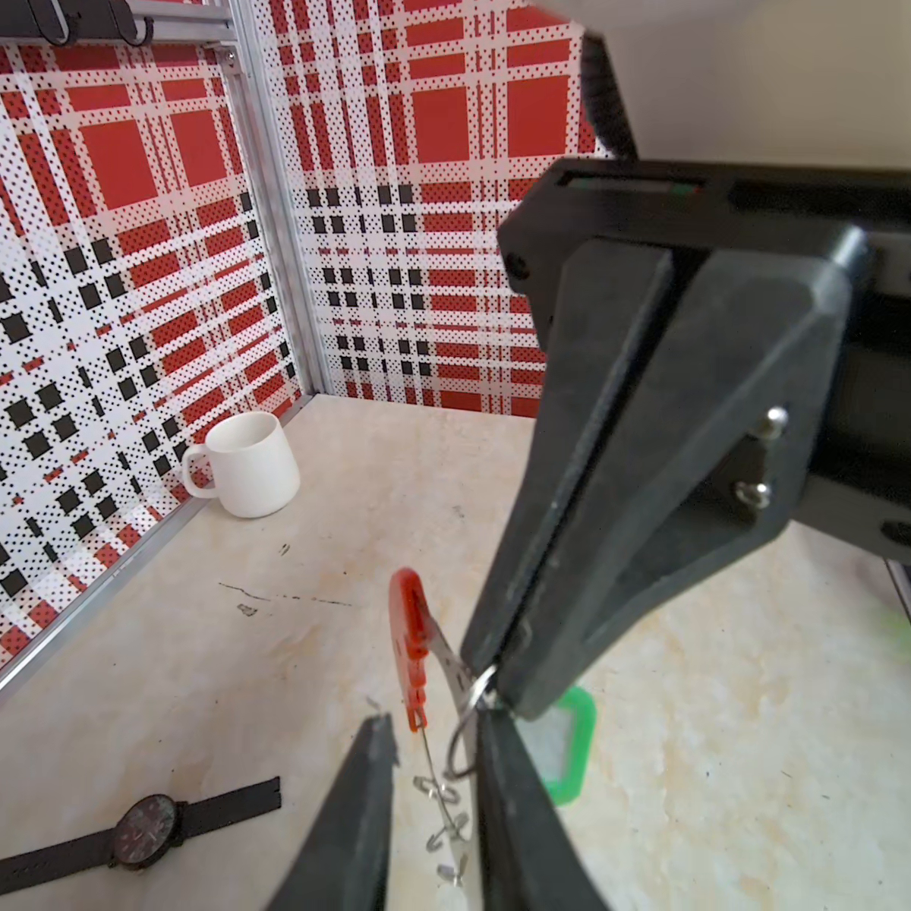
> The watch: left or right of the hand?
Left
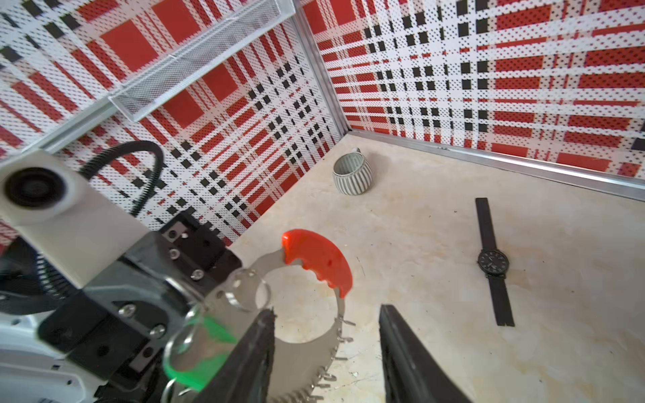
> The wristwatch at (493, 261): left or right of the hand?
Right
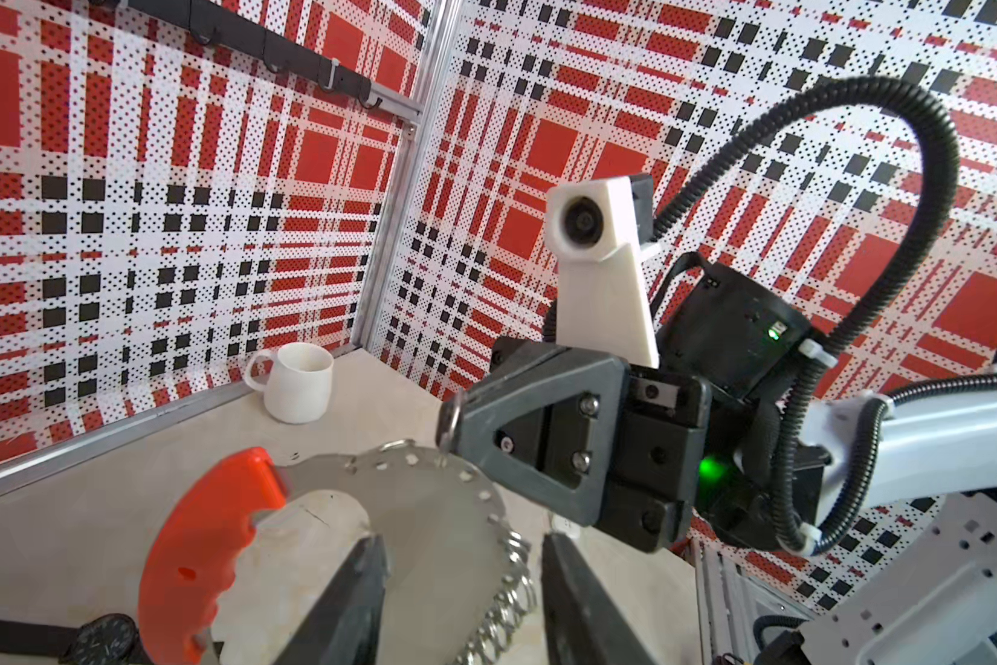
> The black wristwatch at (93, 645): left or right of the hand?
Left
